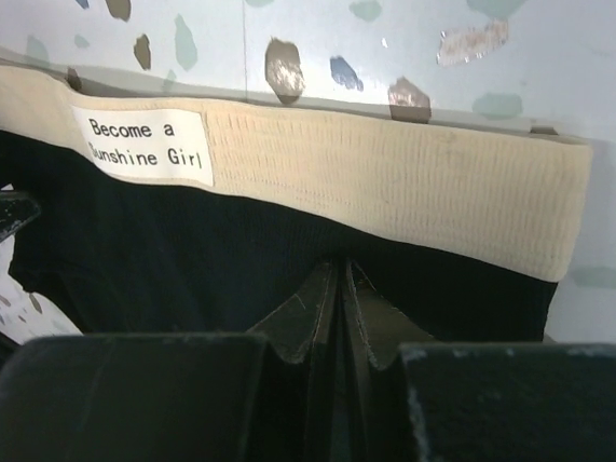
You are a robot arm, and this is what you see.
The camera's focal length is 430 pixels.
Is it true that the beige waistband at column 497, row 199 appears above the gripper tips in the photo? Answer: yes
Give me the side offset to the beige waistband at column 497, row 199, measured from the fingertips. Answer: right: 1.7 in
